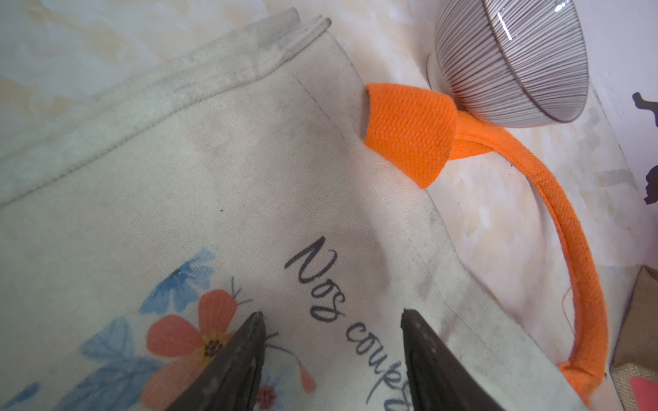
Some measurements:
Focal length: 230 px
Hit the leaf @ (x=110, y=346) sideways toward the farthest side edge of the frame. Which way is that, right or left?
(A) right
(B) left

A

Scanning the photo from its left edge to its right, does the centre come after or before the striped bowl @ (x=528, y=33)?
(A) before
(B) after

A

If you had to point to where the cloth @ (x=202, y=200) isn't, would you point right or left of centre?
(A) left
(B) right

B

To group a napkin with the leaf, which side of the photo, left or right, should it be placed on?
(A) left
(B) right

A

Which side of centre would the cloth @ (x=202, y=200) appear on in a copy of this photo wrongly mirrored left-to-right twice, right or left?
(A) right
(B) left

B

